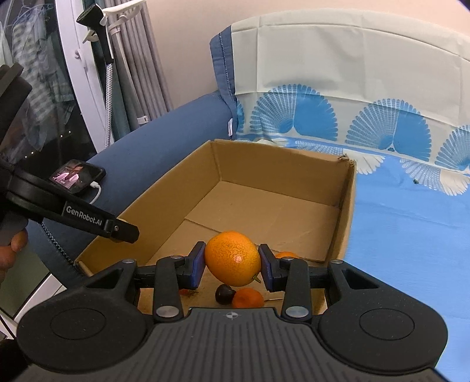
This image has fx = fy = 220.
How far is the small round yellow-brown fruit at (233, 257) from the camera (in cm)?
12.5
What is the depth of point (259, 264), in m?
0.121
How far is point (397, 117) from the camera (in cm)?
44.0
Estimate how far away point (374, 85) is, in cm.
43.6
